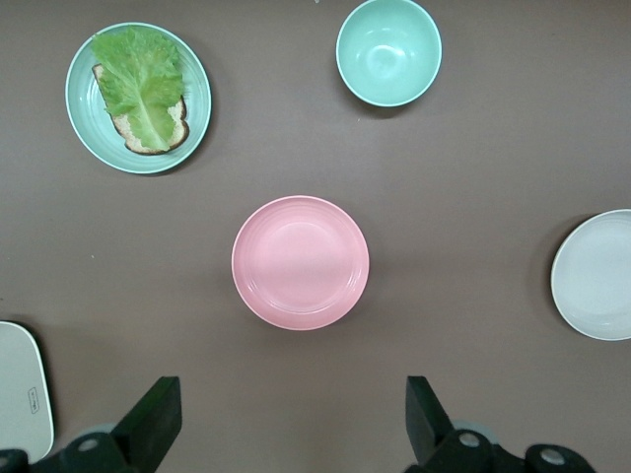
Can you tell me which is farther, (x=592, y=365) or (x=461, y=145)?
(x=592, y=365)

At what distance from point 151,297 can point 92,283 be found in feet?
0.306

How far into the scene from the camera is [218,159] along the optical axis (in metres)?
0.558

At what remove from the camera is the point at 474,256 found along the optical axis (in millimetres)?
575

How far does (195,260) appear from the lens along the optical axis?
0.580 meters

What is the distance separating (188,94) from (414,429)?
21.01 inches

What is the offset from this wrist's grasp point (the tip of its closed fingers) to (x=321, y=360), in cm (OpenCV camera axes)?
(1.5, 12.5, 43.6)

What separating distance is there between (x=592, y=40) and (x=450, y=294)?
40.8 cm

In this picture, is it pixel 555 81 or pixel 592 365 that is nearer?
pixel 555 81

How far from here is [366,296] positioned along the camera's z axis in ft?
1.922

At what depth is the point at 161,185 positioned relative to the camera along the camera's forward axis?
56.4 cm

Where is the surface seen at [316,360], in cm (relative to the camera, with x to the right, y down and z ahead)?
(-0.3, 18.8, 60.0)

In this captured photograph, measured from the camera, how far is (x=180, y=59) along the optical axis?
526 mm

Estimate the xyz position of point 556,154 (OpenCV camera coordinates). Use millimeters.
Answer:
(347, -127, 553)

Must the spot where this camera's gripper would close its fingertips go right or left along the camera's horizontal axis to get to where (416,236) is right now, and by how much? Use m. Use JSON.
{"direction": "right", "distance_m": 0.157}

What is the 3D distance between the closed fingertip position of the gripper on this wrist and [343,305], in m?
0.406

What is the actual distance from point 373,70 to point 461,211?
240 mm

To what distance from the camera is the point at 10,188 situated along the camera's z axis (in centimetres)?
56.5

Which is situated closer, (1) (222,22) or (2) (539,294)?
(1) (222,22)

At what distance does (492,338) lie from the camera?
0.592 metres

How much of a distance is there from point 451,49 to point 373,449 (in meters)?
0.624

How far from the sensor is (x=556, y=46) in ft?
1.748

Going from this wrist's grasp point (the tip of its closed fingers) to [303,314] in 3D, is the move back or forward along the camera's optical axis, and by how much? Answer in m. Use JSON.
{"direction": "forward", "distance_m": 0.411}

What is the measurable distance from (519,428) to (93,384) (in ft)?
2.261

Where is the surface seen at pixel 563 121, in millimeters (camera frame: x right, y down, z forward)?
(354, -172, 547)
